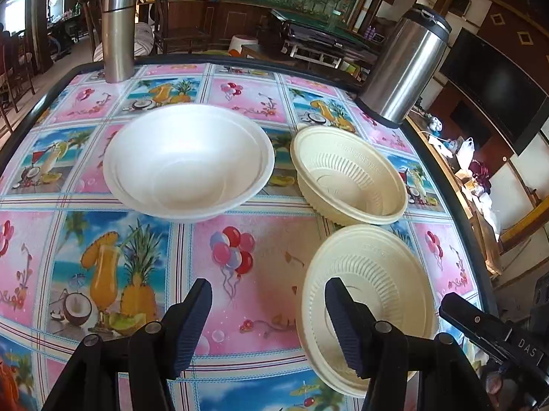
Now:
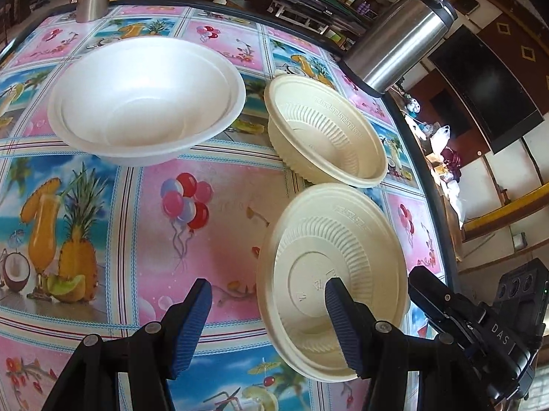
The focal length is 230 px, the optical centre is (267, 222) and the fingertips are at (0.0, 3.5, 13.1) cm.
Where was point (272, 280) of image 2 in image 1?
[309, 312]
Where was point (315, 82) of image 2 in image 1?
[334, 129]
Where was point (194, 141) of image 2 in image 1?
[236, 203]
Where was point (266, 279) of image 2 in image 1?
[303, 312]
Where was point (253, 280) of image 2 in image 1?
[293, 314]
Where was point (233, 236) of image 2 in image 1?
[274, 278]
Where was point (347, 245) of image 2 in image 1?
[377, 277]
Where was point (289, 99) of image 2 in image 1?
[313, 149]
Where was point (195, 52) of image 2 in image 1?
[225, 116]
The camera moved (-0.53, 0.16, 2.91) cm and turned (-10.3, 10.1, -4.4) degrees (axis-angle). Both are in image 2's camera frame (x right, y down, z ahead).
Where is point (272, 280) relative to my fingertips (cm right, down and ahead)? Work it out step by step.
In image 1: (309, 312)
Lens distortion: too large to triangulate
Depth by eye: about 12.0 cm
Right of the camera = (x - centre x) * depth / focal length = (272 - 267) * 12.0 / 230 = 0.3 cm
Down from the camera = (y - centre y) * depth / focal length = (280 - 222) * 12.0 / 230 = 3.0 cm
Offset = (right, down, depth) - fingertips = (0.3, 3.0, 12.0) - (0.0, 3.5, 13.1) = (0.3, -0.5, -1.1) cm
Between the fingers? yes
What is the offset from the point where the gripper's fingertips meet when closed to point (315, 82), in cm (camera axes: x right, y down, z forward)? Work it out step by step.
In image 1: (334, 129)
Lens distortion: too large to triangulate
Depth by eye: about 22.2 cm
Right of the camera: about 5.4 cm
Down from the camera: about -16.0 cm
Offset = (right, down, depth) - fingertips = (5.4, -16.0, 22.2) - (0.0, 3.5, 13.1) = (5.4, -19.5, 9.1) cm
Between the fingers? no
